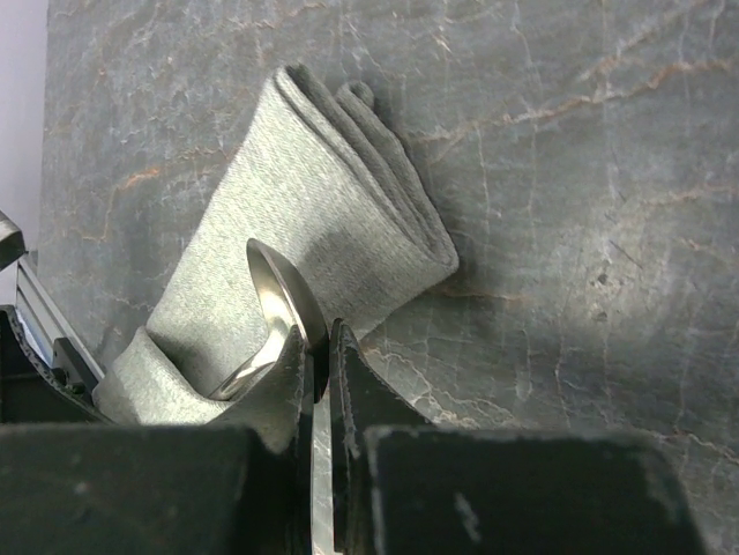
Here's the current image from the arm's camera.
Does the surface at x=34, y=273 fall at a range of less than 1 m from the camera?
yes

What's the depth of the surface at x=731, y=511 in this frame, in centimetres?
about 10.8 cm

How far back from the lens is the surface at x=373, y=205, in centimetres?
about 14.3 cm

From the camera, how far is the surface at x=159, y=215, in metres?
about 0.292 m

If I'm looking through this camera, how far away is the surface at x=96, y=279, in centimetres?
about 37.6 cm

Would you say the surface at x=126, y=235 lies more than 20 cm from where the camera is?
yes

